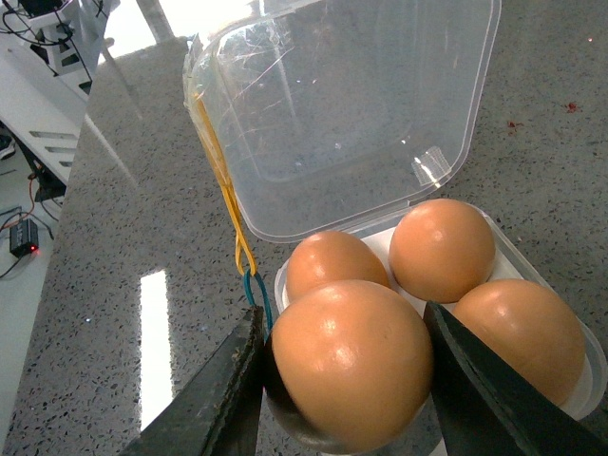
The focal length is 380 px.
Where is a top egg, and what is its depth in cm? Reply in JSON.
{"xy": [328, 256], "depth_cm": 14.3}
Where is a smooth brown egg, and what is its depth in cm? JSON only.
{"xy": [518, 317], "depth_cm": 11.4}
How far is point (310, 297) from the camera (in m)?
0.093
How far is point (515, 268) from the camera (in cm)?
16.2
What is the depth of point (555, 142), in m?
0.244
